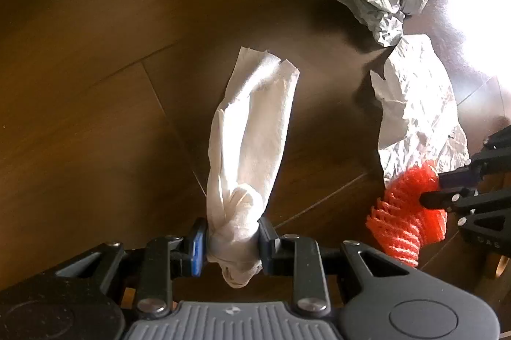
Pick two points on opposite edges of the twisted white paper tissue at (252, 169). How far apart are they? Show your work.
True size: about 3.7 cm
Edge pixels: (210, 161), (276, 174)
Size in the image = sqrt((276 - 210)^2 + (174 - 161)^2) = 67 px
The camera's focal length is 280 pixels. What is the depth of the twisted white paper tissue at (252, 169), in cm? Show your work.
Depth = focal length * true size / size in the image = 280 * 3.7 / 67 = 15.5 cm
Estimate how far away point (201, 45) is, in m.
0.192
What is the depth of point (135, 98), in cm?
18.8
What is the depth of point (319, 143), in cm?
20.3
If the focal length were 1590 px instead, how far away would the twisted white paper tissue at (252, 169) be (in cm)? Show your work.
Depth = focal length * true size / size in the image = 1590 * 3.7 / 67 = 87.8 cm
